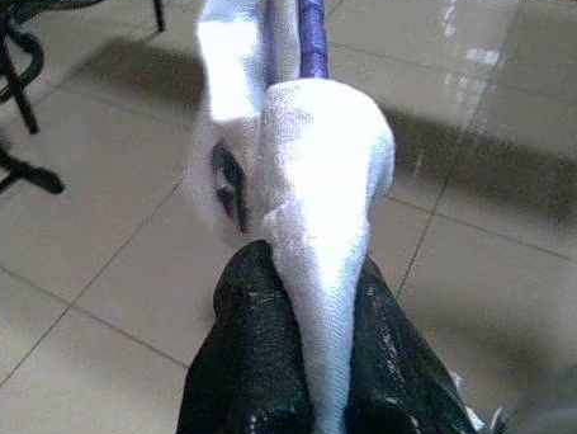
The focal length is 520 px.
I'm checking: pixel 321,279 further than 10 cm from the camera?
Answer:
No.
pixel 8,298 further from lens than pixel 20,175
Answer:
No.
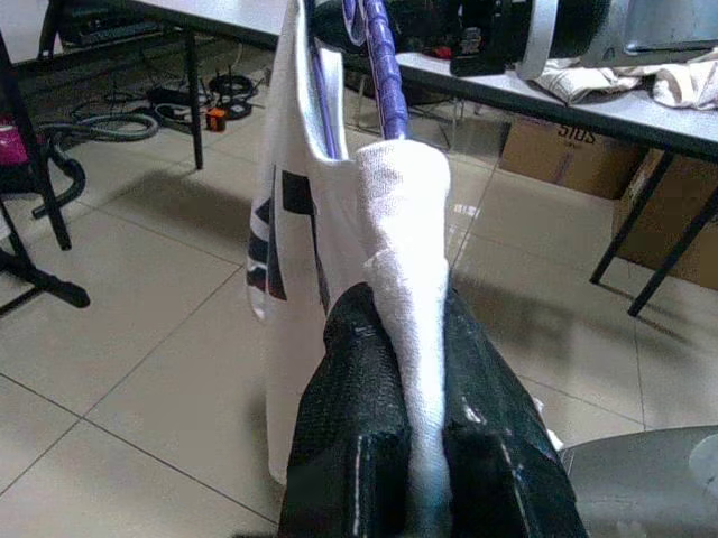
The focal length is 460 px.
I'm checking: pixel 54,437 further than 62 cm from the camera?
Answer:
Yes.
pixel 93,435 further from lens than pixel 565,25
Answer:
Yes.
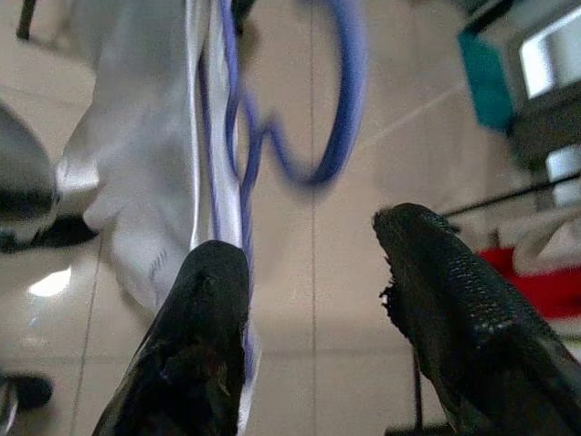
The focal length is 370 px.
I'm checking: pixel 325,389 further than 50 cm from the camera?
Answer:
Yes.
pixel 311,282 further from lens than pixel 463,291
Answer:
Yes.
